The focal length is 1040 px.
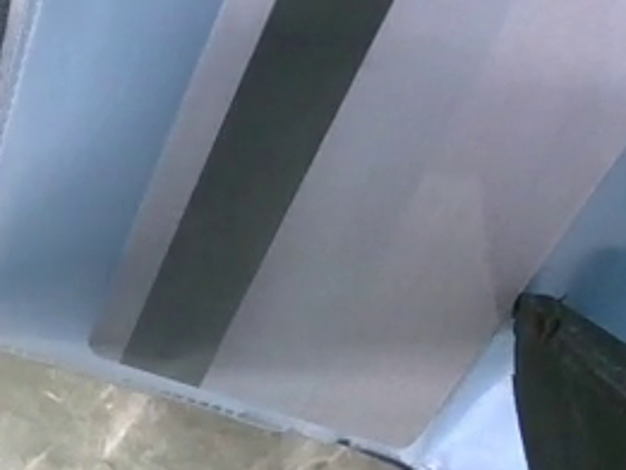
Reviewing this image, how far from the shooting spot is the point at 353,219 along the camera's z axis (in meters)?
0.14

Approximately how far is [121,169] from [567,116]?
2.33 inches

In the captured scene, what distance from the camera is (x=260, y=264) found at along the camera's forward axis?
0.15 m

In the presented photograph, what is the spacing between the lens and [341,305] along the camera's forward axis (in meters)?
0.15

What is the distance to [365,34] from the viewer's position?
12.7 cm

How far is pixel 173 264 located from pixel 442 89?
47mm

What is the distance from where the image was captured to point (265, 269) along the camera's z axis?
0.486 feet

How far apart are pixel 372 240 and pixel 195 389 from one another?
0.133 feet

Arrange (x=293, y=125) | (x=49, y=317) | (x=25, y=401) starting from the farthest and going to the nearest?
(x=25, y=401) → (x=49, y=317) → (x=293, y=125)

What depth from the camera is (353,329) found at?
0.15 meters

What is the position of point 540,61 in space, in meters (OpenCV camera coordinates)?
(0.027, -0.021, 0.126)

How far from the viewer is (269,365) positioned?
159 millimetres

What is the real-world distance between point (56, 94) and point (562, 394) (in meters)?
0.07

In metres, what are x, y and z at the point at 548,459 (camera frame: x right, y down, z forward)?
(0.029, 0.027, 0.130)

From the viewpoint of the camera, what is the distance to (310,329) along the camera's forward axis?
0.504ft

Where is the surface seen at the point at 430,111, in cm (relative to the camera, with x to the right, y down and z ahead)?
(1.5, -1.6, 13.2)

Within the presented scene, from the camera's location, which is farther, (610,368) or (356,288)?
(356,288)

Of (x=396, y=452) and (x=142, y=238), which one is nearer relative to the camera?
(x=142, y=238)

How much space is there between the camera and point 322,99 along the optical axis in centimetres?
13.2

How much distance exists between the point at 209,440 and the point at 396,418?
42 millimetres

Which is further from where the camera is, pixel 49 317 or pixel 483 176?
pixel 49 317

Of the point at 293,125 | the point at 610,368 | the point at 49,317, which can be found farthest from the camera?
the point at 49,317

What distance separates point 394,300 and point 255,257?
0.068 ft
